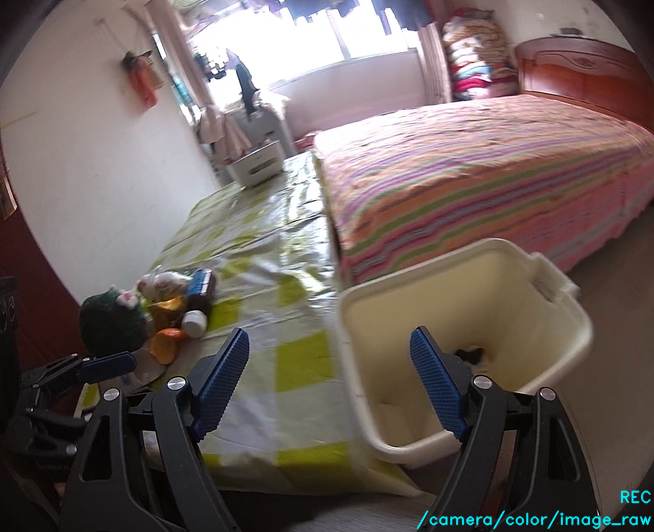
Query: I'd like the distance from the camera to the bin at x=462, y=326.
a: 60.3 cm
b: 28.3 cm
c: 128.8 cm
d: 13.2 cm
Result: b
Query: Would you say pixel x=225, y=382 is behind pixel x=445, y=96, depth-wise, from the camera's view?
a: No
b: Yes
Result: a
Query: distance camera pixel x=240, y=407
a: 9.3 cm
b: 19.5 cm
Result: b
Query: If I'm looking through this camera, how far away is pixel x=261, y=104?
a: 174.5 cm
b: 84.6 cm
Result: a
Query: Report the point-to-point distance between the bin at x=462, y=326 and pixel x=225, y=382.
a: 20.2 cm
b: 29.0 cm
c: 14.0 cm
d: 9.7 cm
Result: b
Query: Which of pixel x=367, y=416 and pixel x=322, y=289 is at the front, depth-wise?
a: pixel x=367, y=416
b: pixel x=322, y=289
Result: a
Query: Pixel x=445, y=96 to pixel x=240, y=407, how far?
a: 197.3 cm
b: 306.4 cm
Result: b
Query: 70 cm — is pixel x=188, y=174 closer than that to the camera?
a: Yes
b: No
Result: b
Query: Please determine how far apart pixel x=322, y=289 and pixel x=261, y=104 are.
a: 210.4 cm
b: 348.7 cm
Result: a
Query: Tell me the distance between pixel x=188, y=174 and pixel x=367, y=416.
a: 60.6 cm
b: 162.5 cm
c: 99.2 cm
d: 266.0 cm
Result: b
